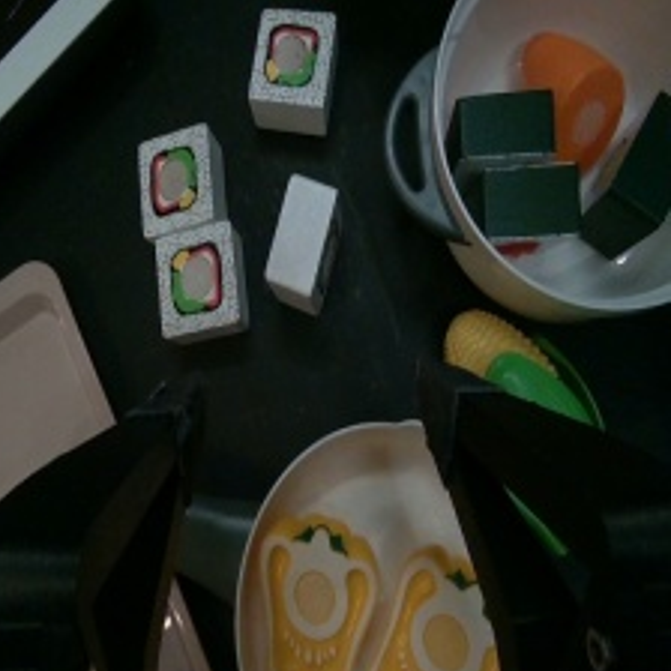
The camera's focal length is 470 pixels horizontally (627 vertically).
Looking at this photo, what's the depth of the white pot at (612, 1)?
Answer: 191 mm.
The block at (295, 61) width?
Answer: 38 mm.
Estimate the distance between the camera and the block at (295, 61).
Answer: 219 mm.
